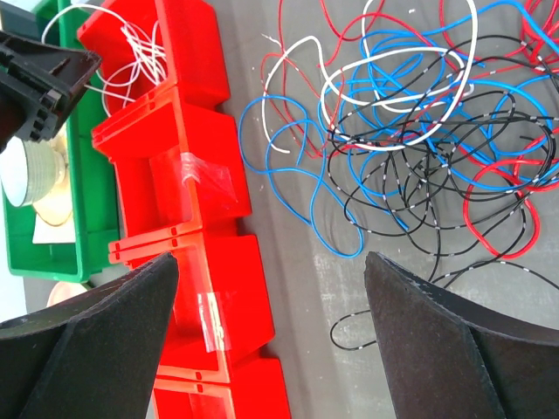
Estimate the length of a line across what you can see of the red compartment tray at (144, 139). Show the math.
True span ≈ 12.6 cm
Edges: (155, 89), (182, 232)
Span in the image = √((182 - 155)² + (232 - 89)²) = 146 px
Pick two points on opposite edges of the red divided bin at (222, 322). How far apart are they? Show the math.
True span ≈ 11.8 cm
Edges: (180, 237), (216, 381)
Span in the image = √((216 - 180)² + (381 - 237)²) = 148 px
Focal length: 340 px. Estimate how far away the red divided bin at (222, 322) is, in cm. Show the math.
Distance from the camera = focal length · true span / span in the image = 340 · 11.8 / 148 = 27.1 cm
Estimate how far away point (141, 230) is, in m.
0.395
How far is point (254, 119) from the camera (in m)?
0.332
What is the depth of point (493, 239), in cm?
22.4
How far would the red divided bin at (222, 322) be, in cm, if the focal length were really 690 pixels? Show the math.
Distance from the camera = focal length · true span / span in the image = 690 · 11.8 / 148 = 55.0 cm
